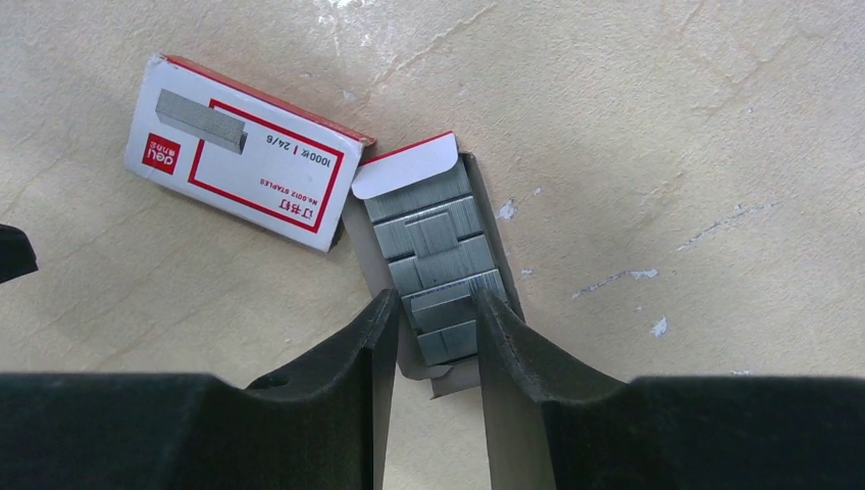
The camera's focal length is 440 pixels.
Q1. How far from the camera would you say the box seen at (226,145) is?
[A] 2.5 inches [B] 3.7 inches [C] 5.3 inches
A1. [C]

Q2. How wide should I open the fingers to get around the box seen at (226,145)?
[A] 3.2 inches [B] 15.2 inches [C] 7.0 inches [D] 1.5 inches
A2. [D]

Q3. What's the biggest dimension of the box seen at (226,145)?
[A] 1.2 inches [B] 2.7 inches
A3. [B]

